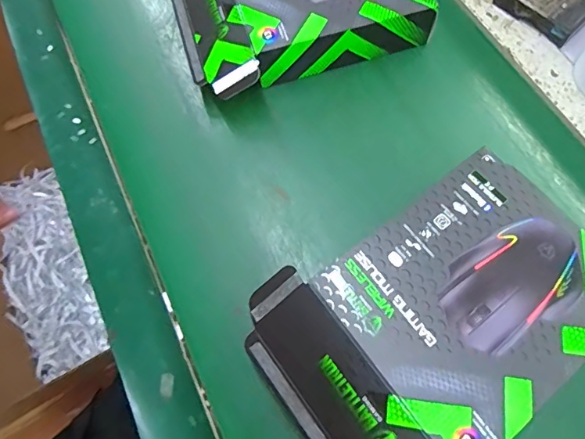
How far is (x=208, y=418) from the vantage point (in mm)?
356

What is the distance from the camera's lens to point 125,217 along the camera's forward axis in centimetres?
41.2

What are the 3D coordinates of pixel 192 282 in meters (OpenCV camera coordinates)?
(-0.085, 0.053, 0.398)

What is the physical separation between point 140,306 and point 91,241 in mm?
75

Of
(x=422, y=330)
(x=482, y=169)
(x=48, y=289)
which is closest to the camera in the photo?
(x=422, y=330)

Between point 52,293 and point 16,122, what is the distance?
15.05 inches

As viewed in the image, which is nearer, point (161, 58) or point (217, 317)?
point (217, 317)

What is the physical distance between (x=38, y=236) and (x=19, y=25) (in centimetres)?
69.0

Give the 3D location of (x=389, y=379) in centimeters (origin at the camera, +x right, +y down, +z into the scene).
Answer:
(6.4, 10.4, 30.4)

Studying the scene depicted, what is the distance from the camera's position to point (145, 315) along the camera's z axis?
1.255ft

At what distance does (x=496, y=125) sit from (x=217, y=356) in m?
0.328

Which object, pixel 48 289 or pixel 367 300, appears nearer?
pixel 367 300

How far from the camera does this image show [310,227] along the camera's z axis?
15.88 inches

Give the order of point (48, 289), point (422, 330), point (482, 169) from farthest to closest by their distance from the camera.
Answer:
point (48, 289), point (482, 169), point (422, 330)

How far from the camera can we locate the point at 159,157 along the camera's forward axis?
0.437 m

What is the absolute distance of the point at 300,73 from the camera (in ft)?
1.458

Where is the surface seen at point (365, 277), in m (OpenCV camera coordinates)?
(0.053, 0.041, 0.325)

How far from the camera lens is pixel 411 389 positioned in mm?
301

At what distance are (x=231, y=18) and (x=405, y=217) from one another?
25.5 centimetres

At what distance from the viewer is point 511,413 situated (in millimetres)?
292

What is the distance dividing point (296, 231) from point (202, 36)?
21.2cm

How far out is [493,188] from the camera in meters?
0.339

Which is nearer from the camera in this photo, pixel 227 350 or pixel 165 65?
pixel 227 350
